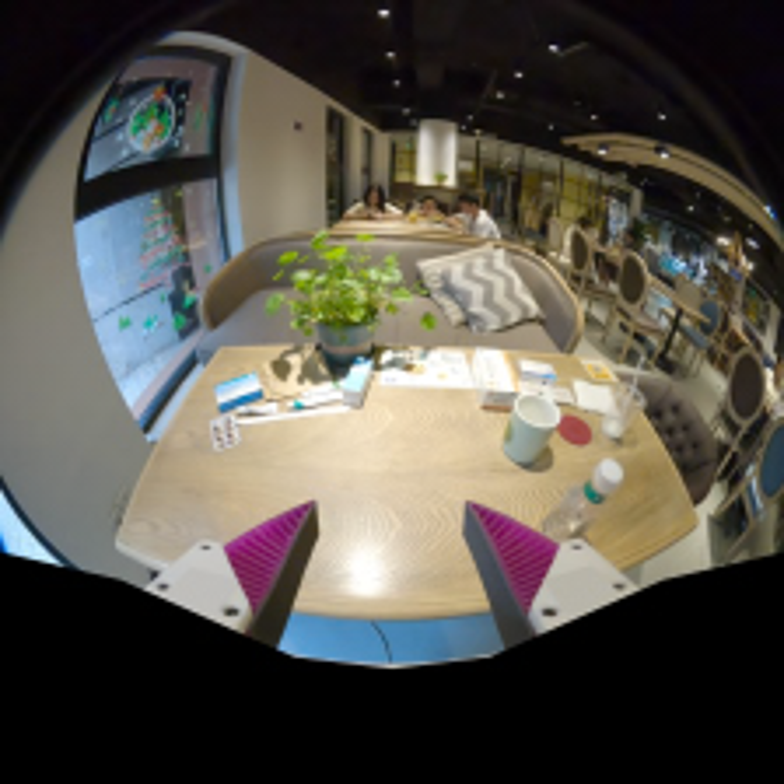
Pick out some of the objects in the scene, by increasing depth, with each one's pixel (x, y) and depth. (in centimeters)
clear plastic bottle: [572, 516], 33.5 cm
clear drinking glass: [628, 400], 48.6 cm
white mug: [533, 421], 51.4 cm
pill blister pack: [225, 435], 53.2 cm
red round coaster: [572, 428], 56.9 cm
blue and white box: [232, 393], 58.5 cm
green potted plant: [344, 299], 58.9 cm
blue and white box: [355, 386], 59.1 cm
white paper sheet: [593, 397], 65.0 cm
chevron patterned cushion: [491, 292], 132.1 cm
gray sofa: [232, 306], 137.3 cm
chevron patterned cushion: [432, 271], 144.3 cm
chair: [631, 292], 186.0 cm
chair: [582, 281], 247.9 cm

